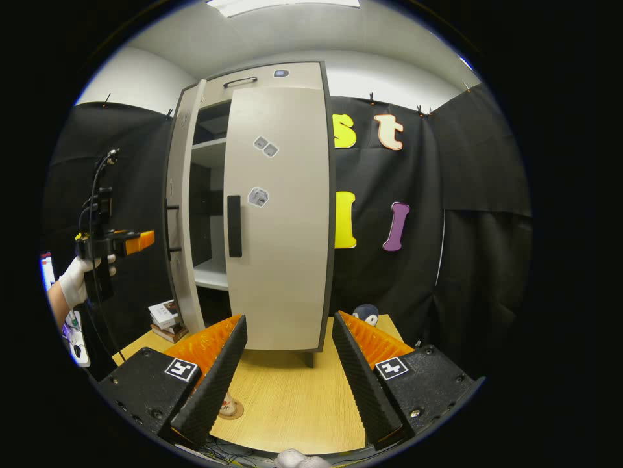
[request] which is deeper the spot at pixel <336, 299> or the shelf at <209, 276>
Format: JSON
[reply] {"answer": "spot at pixel <336, 299>"}
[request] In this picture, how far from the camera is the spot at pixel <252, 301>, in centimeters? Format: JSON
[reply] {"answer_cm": 42.2}
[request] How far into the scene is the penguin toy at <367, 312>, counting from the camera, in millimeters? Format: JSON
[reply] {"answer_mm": 571}
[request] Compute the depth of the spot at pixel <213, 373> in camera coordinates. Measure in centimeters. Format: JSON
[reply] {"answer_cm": 6.1}
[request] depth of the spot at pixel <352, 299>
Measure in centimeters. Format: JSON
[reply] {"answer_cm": 104.2}
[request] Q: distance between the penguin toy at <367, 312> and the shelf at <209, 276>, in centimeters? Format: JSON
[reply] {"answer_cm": 52.5}
